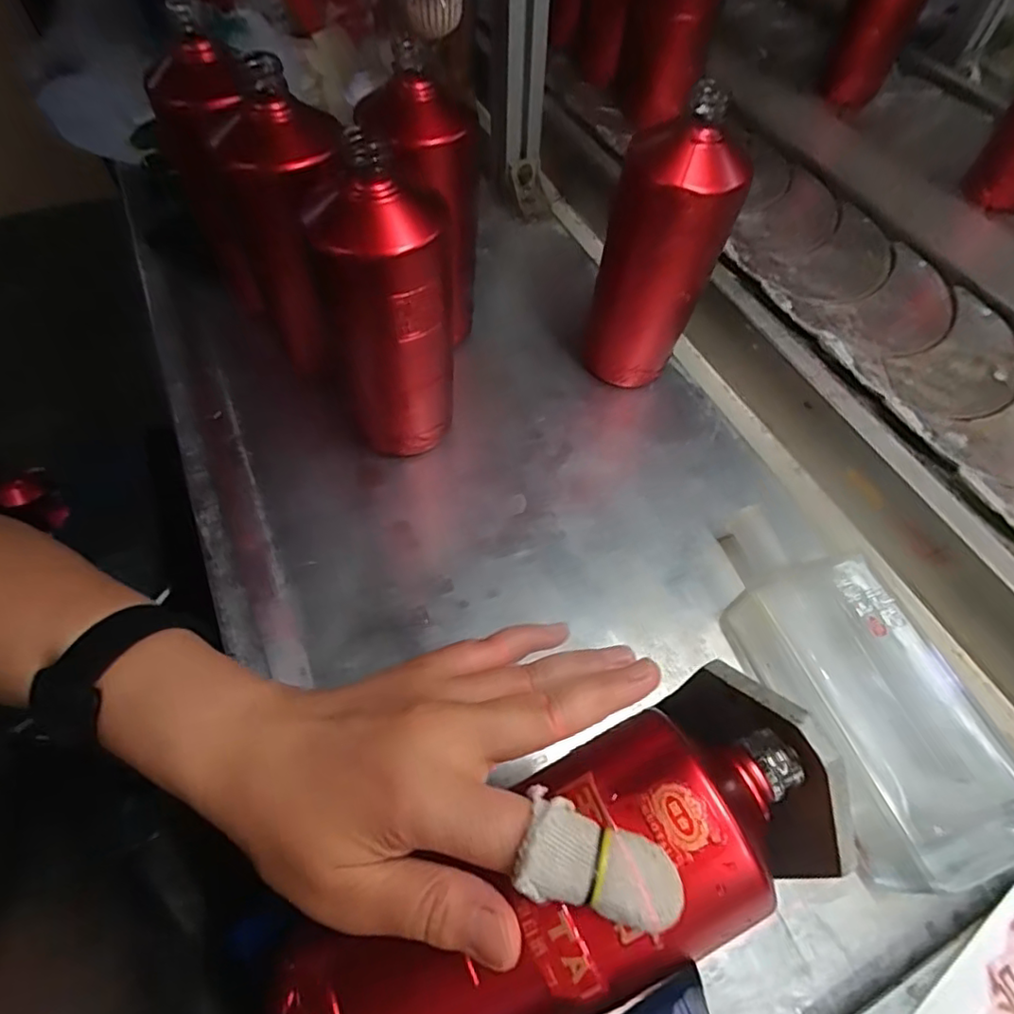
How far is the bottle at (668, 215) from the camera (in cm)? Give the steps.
Edges: (721, 91), (595, 377)
Actual span ≈ 23.7 cm
Span in pixels = √((721 - 595)² + (377 - 91)²) = 313 px
Focal length ≈ 580 px
Distance from the camera = focal length · actual span / span in pixels = 580 · 23.7 / 313 = 43.9 cm
